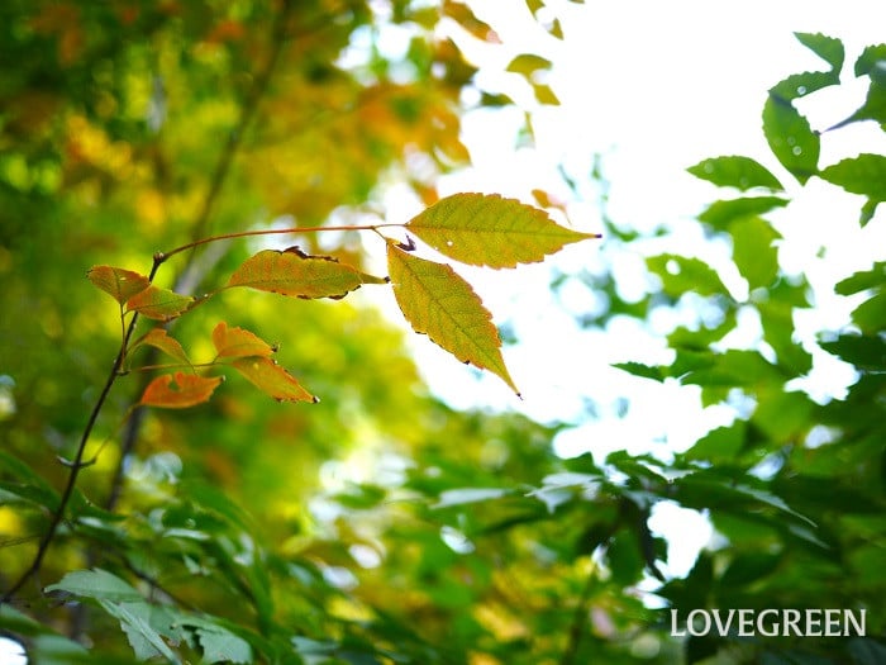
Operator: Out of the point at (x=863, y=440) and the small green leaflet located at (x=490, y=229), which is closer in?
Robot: The small green leaflet located at (x=490, y=229)
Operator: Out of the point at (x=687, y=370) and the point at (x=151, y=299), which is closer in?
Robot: The point at (x=151, y=299)
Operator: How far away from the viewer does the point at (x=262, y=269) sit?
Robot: 406 mm
